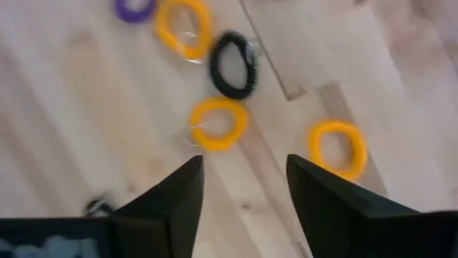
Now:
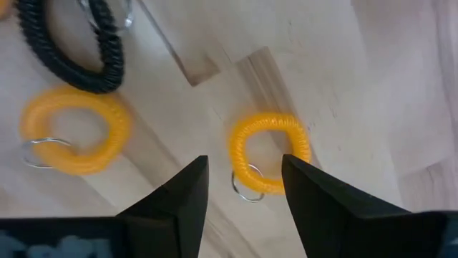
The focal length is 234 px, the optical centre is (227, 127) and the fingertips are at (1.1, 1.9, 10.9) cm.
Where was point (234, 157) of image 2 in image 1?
[311, 150]
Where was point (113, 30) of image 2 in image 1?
[253, 66]
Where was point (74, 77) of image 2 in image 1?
[225, 90]
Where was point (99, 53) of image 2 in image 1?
[244, 77]
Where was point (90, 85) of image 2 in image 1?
[234, 95]
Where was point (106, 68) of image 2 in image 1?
[245, 85]
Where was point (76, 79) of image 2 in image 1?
[226, 91]
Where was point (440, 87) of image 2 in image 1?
out of view
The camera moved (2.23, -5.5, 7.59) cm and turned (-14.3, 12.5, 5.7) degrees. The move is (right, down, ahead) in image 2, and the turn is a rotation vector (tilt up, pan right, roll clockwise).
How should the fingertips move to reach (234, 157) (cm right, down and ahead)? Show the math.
Same point in image 1: (311, 150)
Lens distortion: small
Corrected for the turn = (311, 150) rotated by (14.3, -12.5, -5.7) degrees = (256, 86)
Parallax in y = 86 - 157 = -71 px
Pixels from centre = 86 - 127 = -41 px
Depth = (focal length * move down - pixels from centre * move ahead) / parallax = (234 * (-5.5) - (-41) * 7.59) / (-71) = (-1287 - (-311.19)) / (-71) = -975.81 / (-71) = 13.7 cm
Right of the camera = (x - centre x) * depth / focal length = (234 - 227) * 13.7 / 234 = 0.4 cm
Down from the camera = (y - centre y) * depth / focal length = (157 - 127) * 13.7 / 234 = 1.8 cm
Offset = (right, down, depth) - fingertips = (0.4, 1.8, 13.7) - (1.1, 1.9, 10.9) = (-0.7, -0.1, 2.8) cm
If I closed now, would that point be between the fingertips? no
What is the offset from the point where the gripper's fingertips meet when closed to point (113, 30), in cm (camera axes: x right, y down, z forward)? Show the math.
Same point in image 1: (253, 66)
Lens distortion: small
Corrected for the turn = (253, 66) rotated by (14.3, -12.5, -5.7) degrees = (192, -3)
Parallax in x = 192 - 113 = 79 px
Pixels from centre = 192 - 227 = -35 px
Depth = (focal length * move right - pixels from centre * move ahead) / parallax = (234 * 2.23 - (-35) * 7.59) / 79 = (521.82 - (-265.65)) / 79 = 787.47 / 79 = 10.0 cm
Right of the camera = (x - centre x) * depth / focal length = (113 - 227) * 10.0 / 234 = -4.9 cm
Down from the camera = (y - centre y) * depth / focal length = (30 - 127) * 10.0 / 234 = -4.1 cm
Offset = (right, down, depth) - fingertips = (-4.9, -4.1, 10.0) - (1.1, 1.9, 10.9) = (-6.0, -6.0, -0.9) cm
If I closed now, would that point be between the fingertips? no
